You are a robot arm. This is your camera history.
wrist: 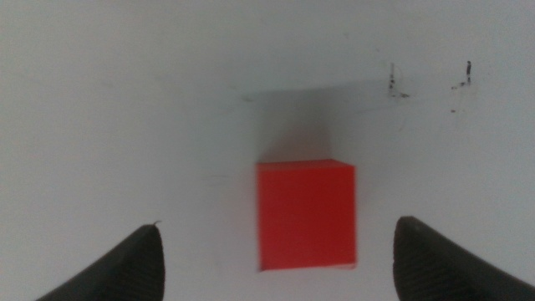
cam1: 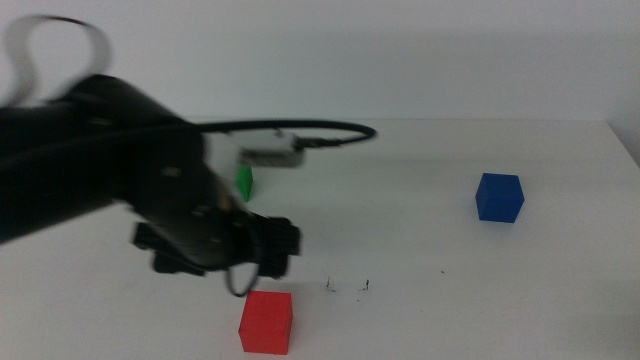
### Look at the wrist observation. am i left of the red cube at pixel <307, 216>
Yes

